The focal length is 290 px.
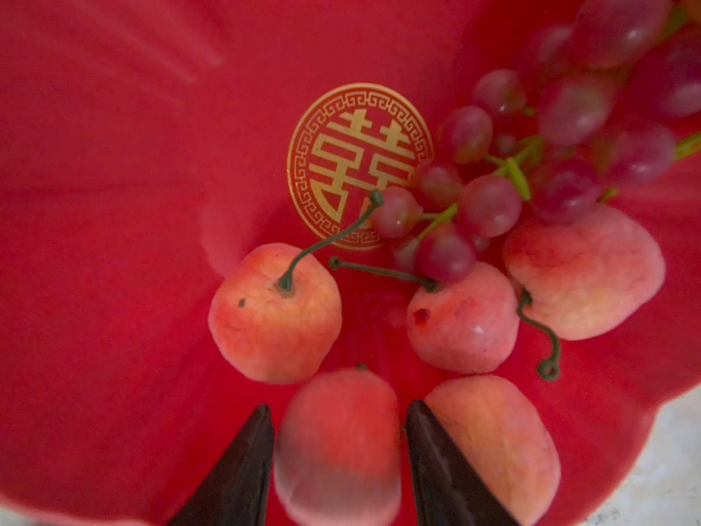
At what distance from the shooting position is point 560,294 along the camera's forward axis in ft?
0.306

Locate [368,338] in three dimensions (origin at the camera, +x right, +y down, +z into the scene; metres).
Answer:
(0.007, 0.030, 0.129)

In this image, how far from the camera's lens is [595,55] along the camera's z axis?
74 mm

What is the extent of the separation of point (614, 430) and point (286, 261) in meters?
0.120

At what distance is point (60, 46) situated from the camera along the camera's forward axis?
0.074 m

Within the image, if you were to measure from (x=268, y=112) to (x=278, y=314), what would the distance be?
69 millimetres

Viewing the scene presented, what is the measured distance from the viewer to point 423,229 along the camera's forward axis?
11.2 centimetres

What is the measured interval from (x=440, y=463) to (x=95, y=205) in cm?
11.7

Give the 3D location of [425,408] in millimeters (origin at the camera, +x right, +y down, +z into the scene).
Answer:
(22, 40, 90)

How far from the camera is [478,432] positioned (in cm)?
9.0

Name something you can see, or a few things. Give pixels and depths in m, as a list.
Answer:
- blurred peach [338, 455]: 0.079 m
- red scalloped fruit bowl [66, 228]: 0.082 m

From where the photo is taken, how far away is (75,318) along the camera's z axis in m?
0.084

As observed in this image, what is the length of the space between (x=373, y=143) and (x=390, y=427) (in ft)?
0.301

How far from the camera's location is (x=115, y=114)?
0.287 ft

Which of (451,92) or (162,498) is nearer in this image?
(162,498)

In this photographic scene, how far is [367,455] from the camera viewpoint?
0.264 feet

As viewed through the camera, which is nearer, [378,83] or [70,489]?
[70,489]
